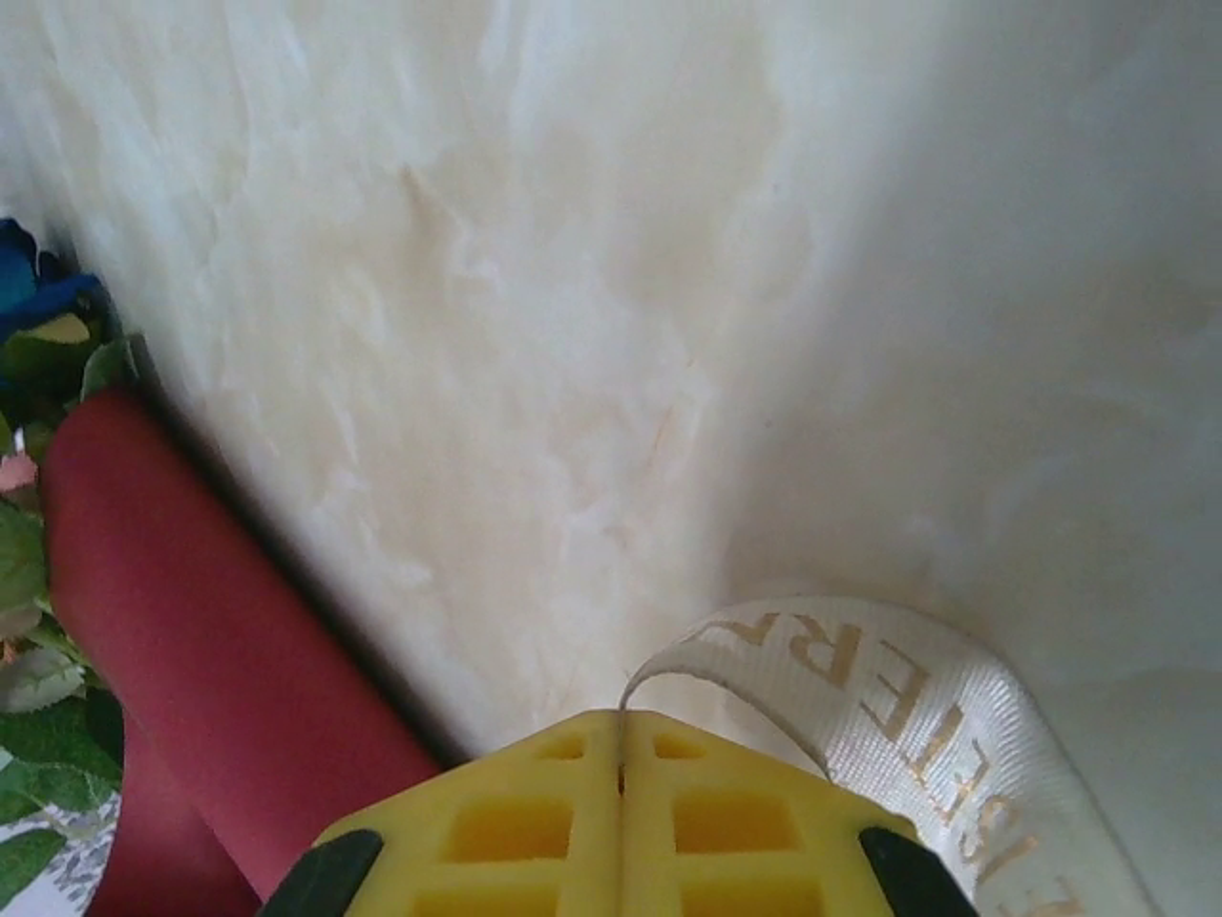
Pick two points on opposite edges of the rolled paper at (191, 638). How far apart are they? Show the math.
Physical size ~ 5.0 cm
Opposite edges: (116, 695), (280, 573)
Apparent size = sqrt((280 - 116)**2 + (695 - 573)**2) = 204 px
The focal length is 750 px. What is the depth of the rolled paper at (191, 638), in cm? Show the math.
Distance = focal length * physical size / apparent size = 750 * 5.0 / 204 = 18.4 cm
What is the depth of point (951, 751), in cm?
8.7
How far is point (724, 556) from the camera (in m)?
0.105
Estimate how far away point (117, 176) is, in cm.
18.0
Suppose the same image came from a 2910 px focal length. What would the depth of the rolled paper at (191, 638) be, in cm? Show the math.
Distance = focal length * physical size / apparent size = 2910 * 5.0 / 204 = 71.3 cm
